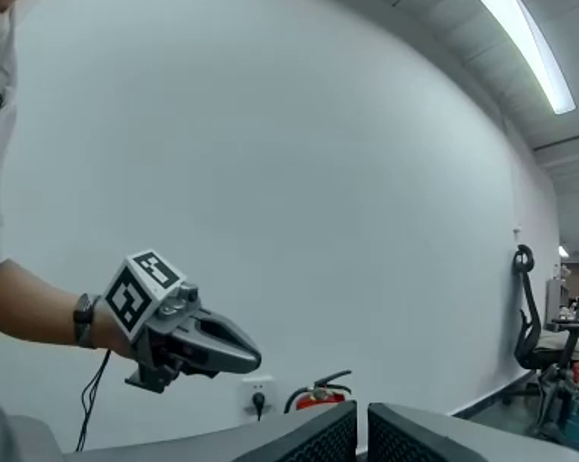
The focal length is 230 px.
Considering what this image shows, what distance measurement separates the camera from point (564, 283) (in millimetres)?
1339

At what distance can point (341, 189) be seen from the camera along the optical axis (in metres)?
0.783

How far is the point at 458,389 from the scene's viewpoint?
30.55 inches

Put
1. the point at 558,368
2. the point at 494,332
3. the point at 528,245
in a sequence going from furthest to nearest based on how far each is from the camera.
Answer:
the point at 528,245, the point at 494,332, the point at 558,368

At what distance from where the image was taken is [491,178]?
1.182 metres

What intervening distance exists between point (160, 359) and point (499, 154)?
2.157 meters

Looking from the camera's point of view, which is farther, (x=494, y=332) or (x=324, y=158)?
(x=494, y=332)

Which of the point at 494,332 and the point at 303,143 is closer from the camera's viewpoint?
the point at 303,143

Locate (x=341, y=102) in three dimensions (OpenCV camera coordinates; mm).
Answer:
(173, -504, 862)

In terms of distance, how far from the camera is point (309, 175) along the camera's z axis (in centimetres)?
75.7

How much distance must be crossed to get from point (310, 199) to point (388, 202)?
31.9 centimetres

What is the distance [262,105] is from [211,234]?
0.443 m

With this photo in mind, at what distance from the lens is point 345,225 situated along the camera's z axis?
2.492ft

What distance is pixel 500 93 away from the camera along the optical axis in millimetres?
1441

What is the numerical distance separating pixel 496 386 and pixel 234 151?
196.2cm

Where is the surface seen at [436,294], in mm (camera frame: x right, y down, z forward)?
(636, 258, 833)

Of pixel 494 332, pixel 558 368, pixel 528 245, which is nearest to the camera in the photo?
pixel 558 368

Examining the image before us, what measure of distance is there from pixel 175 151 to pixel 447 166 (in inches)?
45.83

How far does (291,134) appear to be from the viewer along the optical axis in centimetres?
76.8

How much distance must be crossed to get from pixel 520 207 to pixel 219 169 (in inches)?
84.17

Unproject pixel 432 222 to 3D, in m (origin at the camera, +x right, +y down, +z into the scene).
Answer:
(0.622, -0.063, 0.900)

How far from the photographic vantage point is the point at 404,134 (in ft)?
3.100

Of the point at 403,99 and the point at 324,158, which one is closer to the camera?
the point at 324,158
